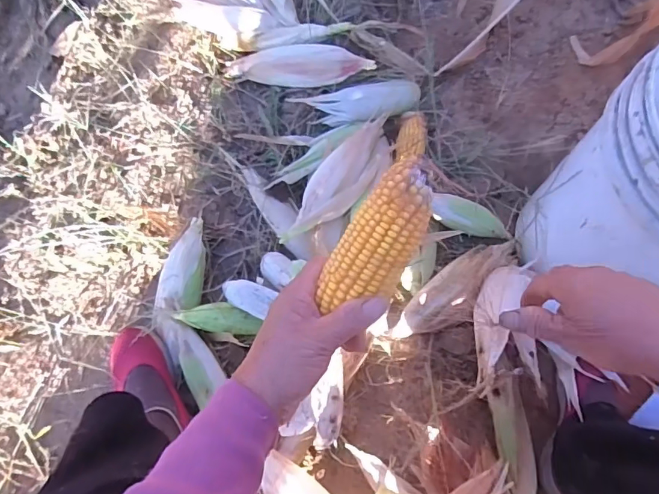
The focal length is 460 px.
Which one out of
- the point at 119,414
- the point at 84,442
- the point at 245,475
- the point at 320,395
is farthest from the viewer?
the point at 320,395

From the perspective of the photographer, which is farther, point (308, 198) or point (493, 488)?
point (308, 198)

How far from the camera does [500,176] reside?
32.45 inches

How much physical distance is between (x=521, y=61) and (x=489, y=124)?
16.6cm

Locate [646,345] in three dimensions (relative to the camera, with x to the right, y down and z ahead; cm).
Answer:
(19.6, 6.1, 28.3)

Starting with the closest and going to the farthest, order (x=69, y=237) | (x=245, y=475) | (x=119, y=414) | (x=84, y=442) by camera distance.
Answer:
(x=245, y=475), (x=84, y=442), (x=119, y=414), (x=69, y=237)

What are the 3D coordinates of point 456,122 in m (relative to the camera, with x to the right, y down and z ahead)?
(0.241, -0.236, 0.868)

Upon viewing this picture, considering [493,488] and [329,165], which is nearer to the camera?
[493,488]

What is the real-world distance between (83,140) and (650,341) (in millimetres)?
913

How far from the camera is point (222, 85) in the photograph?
88.0 centimetres

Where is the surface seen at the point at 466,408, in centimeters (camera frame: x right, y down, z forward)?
(20.9, 24.8, 70.0)

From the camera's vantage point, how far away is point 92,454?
1.558 ft

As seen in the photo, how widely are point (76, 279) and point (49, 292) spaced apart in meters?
0.049

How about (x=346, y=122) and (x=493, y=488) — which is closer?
(x=493, y=488)

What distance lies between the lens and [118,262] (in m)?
0.827

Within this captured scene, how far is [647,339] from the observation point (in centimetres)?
28.3

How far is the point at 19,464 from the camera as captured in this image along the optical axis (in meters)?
0.695

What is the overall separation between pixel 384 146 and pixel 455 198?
16.4 cm

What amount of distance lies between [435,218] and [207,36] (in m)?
0.557

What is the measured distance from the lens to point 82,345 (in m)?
0.793

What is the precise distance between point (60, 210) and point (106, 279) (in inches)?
5.85

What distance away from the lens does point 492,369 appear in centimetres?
60.8

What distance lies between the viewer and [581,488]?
1.996ft
